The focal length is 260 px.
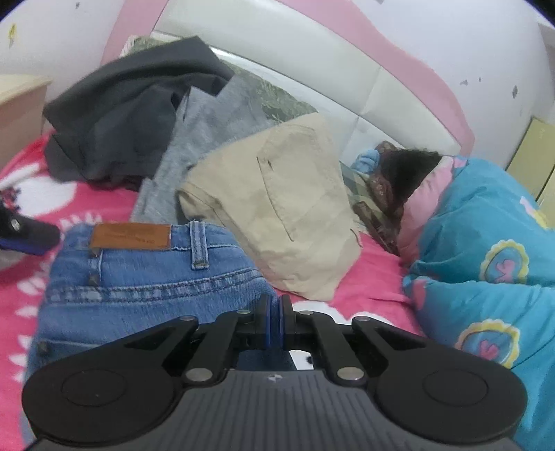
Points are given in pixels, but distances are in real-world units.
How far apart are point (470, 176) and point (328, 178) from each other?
40.1 centimetres

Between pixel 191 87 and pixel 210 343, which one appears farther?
pixel 191 87

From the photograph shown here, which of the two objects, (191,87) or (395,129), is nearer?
(191,87)

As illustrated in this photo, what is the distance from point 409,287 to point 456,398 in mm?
433

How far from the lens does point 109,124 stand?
0.846 ft

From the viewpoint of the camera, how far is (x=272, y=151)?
0.916ft

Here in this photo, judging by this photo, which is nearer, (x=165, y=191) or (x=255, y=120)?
(x=165, y=191)

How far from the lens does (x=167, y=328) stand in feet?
0.259

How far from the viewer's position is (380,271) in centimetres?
43.5

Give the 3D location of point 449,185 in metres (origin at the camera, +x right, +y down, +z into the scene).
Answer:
(0.400, -0.126, 0.495)

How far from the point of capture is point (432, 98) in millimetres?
753

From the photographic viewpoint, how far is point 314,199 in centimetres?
32.8

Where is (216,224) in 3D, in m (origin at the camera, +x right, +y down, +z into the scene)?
(-0.055, -0.014, 0.235)

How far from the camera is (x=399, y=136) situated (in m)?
0.780

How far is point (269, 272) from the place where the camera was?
0.926 feet

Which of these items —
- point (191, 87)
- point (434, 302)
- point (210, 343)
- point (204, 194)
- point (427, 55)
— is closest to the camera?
point (210, 343)

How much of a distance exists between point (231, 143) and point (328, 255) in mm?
184

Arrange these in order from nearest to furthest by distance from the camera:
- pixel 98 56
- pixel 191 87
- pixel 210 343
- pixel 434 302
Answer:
pixel 210 343 < pixel 191 87 < pixel 434 302 < pixel 98 56

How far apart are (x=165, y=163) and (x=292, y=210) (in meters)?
0.156

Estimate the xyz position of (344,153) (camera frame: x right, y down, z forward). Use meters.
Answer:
(0.210, -0.266, 0.758)

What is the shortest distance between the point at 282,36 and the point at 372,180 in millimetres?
480

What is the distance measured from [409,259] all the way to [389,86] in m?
0.571

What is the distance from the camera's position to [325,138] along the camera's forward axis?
343 millimetres
